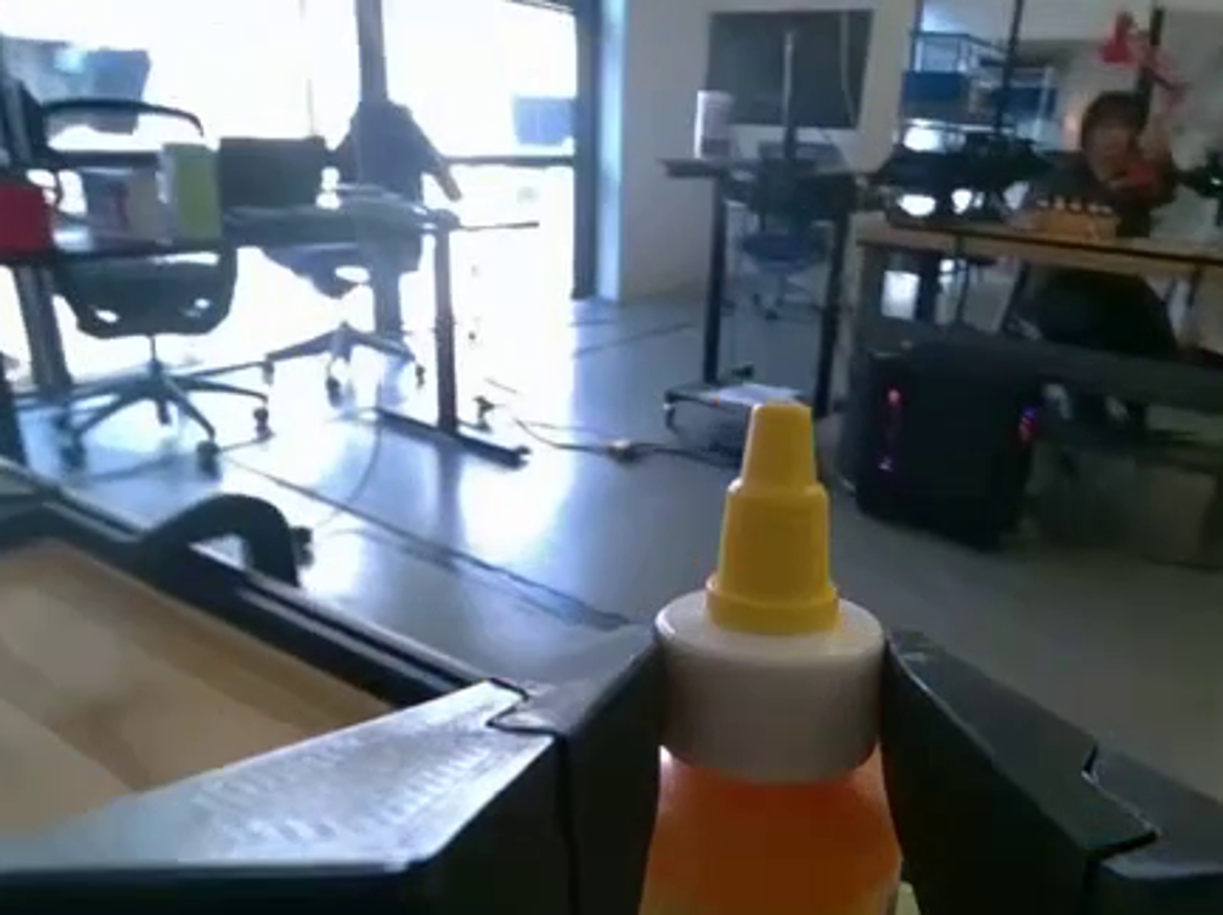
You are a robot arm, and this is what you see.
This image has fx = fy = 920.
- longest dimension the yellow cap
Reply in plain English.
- The longest measurement of the yellow cap is around 1.0 in.
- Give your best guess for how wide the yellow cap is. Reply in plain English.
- The physical width of the yellow cap comes out to 0.4 in.
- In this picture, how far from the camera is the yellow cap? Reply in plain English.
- The yellow cap has a depth from the camera of 3.9 in.
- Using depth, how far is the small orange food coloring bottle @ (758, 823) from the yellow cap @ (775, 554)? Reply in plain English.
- A string stretched from the small orange food coloring bottle to the yellow cap would measure 1.1 in.
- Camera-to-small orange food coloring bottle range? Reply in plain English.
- The range from the camera to the small orange food coloring bottle is 3.8 in.
